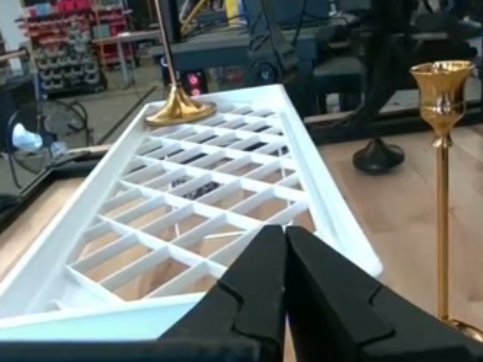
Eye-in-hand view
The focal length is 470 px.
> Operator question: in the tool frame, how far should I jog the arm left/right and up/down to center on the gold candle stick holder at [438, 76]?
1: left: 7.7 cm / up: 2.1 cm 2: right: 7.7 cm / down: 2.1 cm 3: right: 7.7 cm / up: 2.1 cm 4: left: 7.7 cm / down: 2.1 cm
3
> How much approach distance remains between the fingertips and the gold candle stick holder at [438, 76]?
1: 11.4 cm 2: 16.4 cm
1
